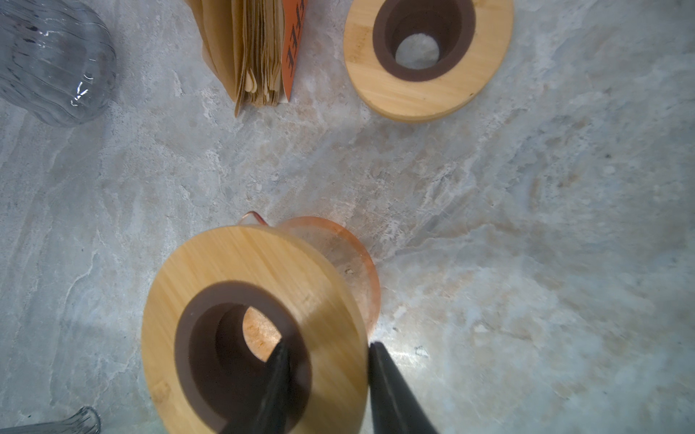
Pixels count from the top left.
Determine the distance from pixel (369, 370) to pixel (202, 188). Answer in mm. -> Approx. 200 mm.
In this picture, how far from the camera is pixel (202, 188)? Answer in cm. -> Approx. 22 cm.
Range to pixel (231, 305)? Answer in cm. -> Approx. 10 cm.
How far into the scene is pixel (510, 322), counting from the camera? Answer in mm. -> Approx. 164 mm.
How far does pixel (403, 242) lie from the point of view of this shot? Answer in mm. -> Approx. 180 mm.
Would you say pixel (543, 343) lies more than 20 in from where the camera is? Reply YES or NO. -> NO.
